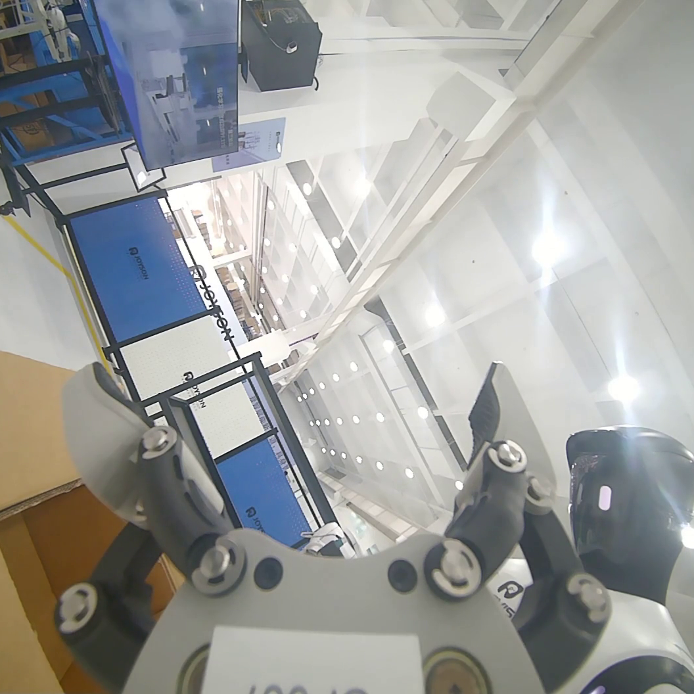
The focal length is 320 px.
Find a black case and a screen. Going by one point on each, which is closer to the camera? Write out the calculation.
Black case: at (279, 47), depth ≈ 263.9 cm
Screen: at (184, 84), depth ≈ 210.1 cm
Compare the depths: 210.1 < 263.9
Answer: screen
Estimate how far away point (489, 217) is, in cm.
487.5
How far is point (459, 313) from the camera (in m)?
5.389
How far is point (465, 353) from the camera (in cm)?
548.0
